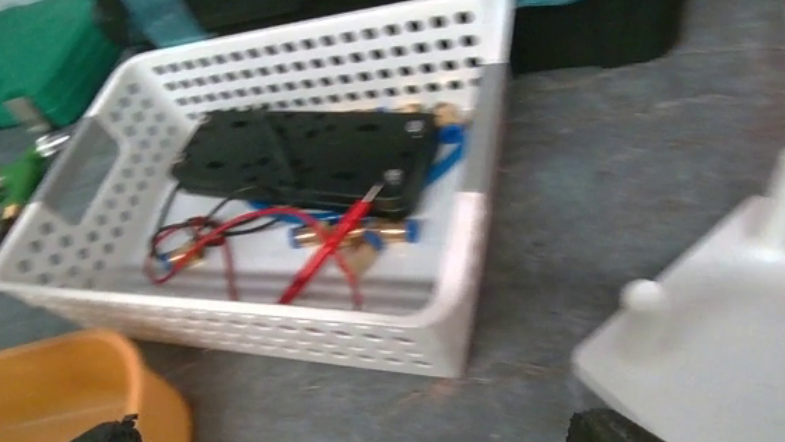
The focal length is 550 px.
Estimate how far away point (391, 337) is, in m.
0.23
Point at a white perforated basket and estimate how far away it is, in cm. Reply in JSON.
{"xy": [69, 259], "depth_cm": 37.1}
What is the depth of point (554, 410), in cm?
24.9
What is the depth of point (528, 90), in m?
0.36
